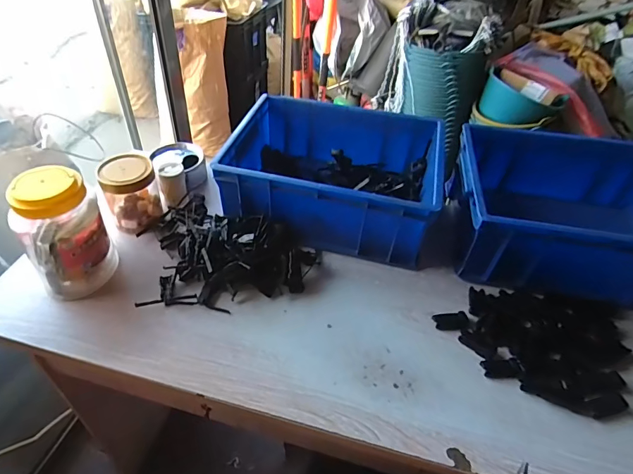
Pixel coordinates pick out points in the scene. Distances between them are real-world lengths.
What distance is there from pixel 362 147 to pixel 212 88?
4.485 feet

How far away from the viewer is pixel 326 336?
0.545 meters

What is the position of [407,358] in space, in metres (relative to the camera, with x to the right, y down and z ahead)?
(0.114, 0.157, 0.529)

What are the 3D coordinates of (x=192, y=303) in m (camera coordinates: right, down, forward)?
(-0.177, 0.095, 0.558)

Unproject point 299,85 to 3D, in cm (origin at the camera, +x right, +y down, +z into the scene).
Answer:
(-9.2, -74.5, 200.0)

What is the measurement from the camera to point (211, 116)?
76.73 inches

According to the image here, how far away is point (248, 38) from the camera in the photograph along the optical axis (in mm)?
2035

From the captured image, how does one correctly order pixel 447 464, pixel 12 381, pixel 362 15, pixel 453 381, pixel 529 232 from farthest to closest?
1. pixel 362 15
2. pixel 12 381
3. pixel 529 232
4. pixel 453 381
5. pixel 447 464

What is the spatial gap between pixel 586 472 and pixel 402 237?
33.4cm

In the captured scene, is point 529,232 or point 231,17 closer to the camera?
point 529,232

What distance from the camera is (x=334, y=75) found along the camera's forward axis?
1820 millimetres

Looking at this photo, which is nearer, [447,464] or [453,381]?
[447,464]

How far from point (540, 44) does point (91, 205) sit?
187.0 centimetres

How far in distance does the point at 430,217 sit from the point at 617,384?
0.970 feet

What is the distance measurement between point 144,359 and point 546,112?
4.965 feet

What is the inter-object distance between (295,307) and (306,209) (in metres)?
0.148

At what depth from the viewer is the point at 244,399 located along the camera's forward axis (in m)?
0.472

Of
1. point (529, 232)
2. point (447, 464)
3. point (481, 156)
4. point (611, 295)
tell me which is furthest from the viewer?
point (481, 156)

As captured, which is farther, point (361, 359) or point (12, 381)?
point (12, 381)

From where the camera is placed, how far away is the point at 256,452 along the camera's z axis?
108.7cm

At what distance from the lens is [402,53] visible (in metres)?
1.565

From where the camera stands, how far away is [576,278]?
2.071 ft

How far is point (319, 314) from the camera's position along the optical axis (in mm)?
568
